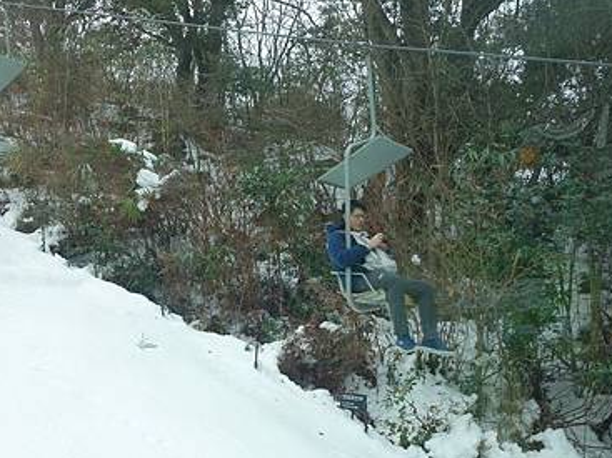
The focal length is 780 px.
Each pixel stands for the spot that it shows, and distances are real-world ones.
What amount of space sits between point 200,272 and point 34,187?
9.69 ft

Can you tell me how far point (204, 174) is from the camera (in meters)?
9.01

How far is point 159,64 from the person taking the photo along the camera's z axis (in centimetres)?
1037

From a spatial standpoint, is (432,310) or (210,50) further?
(210,50)

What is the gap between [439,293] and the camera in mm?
6866

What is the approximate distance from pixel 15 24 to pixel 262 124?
4.39 metres

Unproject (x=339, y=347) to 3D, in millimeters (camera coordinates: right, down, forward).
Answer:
(313, 1108, 7221)

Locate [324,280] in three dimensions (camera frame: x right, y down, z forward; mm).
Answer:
(191, 535, 8005)

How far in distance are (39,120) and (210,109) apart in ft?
7.50

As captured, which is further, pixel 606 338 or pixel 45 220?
pixel 45 220

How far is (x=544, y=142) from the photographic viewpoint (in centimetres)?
730

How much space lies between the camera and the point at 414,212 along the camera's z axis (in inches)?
294

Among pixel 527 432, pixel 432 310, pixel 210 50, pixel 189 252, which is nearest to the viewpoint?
pixel 432 310

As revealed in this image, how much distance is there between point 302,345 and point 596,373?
263cm

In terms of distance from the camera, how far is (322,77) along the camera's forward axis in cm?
917

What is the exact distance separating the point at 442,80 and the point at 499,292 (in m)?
2.43

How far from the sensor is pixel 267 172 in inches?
332

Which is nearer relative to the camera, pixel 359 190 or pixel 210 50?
pixel 359 190

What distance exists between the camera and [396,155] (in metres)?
4.24

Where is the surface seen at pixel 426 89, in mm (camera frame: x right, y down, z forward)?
(1229, -1428, 7981)

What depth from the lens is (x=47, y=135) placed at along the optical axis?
32.7 ft

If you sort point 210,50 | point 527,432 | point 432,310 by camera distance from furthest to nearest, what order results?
1. point 210,50
2. point 527,432
3. point 432,310

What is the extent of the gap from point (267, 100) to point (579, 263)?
4.44 m
